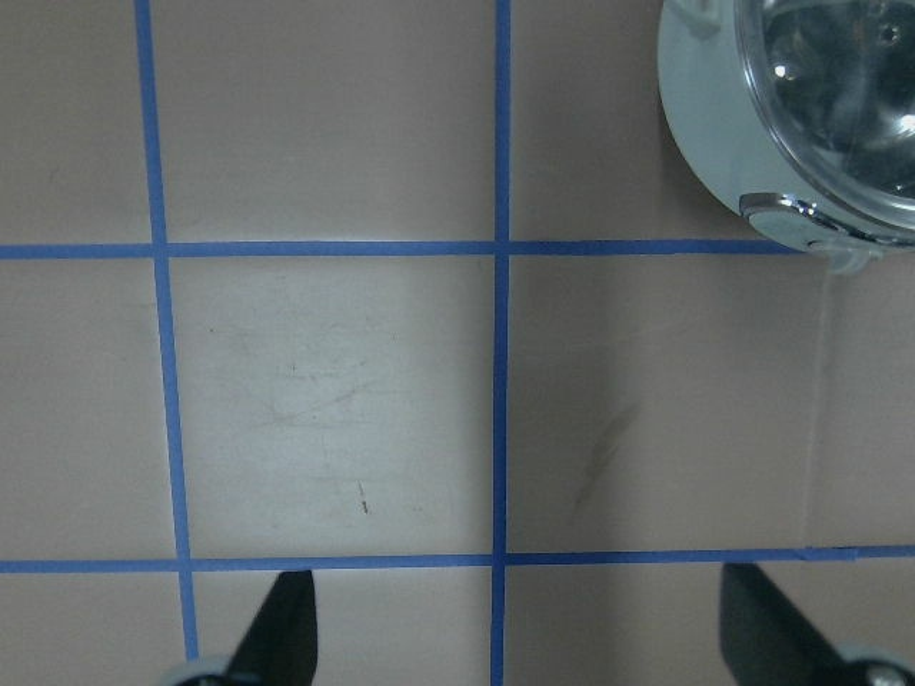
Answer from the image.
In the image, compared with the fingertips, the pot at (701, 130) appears higher.
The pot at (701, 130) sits 312 millimetres from the gripper's fingertips.
